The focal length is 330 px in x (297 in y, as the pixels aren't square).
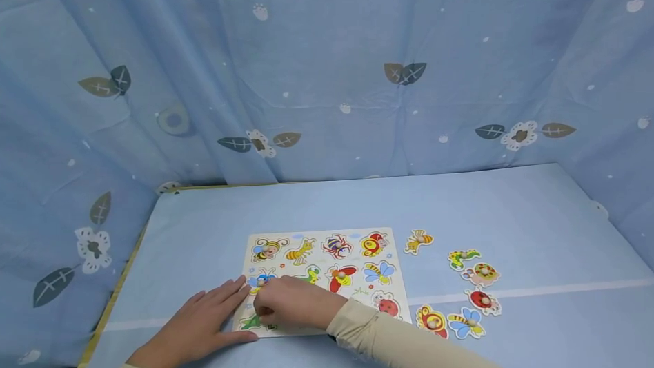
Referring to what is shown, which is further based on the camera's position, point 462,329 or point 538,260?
point 538,260

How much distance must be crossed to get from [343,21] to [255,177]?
1.431ft

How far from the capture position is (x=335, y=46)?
1.838ft

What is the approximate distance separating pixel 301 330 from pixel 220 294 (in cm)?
14.9

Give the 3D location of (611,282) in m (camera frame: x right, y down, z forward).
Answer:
(0.478, 0.183, 0.526)

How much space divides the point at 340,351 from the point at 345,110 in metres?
0.48

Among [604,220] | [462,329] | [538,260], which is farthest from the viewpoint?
[604,220]

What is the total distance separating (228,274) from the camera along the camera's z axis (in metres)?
0.69

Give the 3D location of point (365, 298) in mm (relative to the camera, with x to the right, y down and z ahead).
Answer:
(68, 225, 572)

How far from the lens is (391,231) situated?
678mm

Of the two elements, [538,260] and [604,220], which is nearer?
[538,260]

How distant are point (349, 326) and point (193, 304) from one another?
0.26 meters

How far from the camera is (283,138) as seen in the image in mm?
716

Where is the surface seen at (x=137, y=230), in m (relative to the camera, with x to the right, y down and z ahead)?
(-0.392, 0.107, 0.692)

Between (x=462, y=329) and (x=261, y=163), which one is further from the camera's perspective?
(x=261, y=163)

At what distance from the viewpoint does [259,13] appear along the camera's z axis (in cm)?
51.5

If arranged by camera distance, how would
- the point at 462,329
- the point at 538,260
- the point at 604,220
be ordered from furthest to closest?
the point at 604,220 > the point at 538,260 > the point at 462,329

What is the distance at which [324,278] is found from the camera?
603 mm

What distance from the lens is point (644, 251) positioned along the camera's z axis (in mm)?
605

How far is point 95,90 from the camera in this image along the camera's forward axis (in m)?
0.59

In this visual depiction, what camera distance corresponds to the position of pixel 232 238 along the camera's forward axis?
2.379ft

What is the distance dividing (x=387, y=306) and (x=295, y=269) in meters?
0.18

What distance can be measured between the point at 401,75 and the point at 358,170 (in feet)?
0.91
